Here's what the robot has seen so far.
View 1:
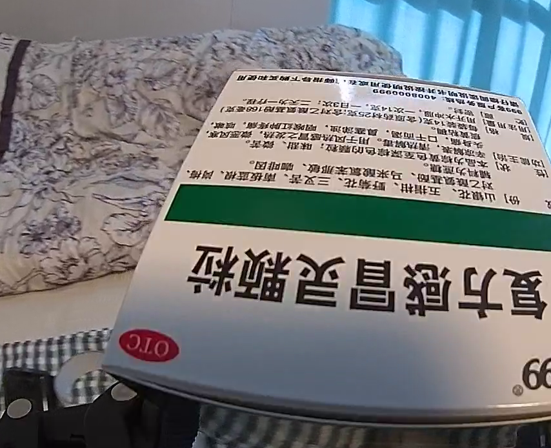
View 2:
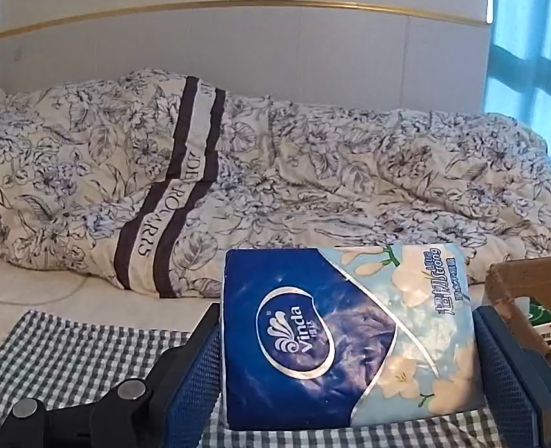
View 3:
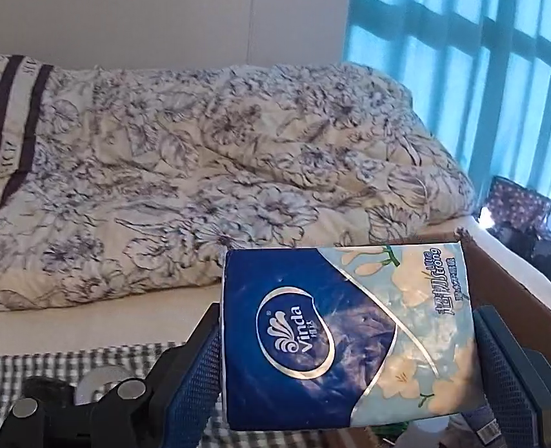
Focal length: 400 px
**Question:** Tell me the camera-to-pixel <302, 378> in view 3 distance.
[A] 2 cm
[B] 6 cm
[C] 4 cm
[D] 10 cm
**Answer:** [D] 10 cm

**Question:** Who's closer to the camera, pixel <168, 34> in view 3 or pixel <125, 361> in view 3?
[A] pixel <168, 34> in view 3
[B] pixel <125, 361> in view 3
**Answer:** [B] pixel <125, 361> in view 3

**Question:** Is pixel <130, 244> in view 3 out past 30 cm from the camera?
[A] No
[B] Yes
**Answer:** [B] Yes

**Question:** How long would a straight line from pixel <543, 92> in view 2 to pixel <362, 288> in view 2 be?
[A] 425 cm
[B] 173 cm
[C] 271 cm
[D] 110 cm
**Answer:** [B] 173 cm

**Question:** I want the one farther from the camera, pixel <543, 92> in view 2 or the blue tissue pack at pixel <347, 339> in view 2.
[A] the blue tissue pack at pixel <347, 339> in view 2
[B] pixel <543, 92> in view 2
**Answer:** [B] pixel <543, 92> in view 2

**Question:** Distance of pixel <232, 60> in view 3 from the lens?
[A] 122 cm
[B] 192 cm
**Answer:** [A] 122 cm

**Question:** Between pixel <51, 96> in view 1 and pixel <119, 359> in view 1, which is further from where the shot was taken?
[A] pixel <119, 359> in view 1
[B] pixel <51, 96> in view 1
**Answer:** [B] pixel <51, 96> in view 1

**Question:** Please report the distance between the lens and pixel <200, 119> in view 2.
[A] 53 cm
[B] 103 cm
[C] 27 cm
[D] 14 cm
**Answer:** [B] 103 cm

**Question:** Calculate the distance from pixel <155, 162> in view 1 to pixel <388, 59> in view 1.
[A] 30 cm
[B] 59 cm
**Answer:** [B] 59 cm

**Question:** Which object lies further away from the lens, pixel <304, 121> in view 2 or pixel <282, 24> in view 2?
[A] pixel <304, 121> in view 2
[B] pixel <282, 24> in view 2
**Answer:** [B] pixel <282, 24> in view 2

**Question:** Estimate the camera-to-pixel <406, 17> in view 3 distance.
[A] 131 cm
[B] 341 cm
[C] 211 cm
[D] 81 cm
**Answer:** [A] 131 cm

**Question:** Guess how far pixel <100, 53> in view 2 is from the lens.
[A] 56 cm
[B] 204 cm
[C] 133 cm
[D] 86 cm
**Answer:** [C] 133 cm

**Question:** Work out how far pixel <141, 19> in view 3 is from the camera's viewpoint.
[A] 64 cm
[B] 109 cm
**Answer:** [B] 109 cm

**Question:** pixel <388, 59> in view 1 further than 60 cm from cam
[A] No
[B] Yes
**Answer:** [B] Yes

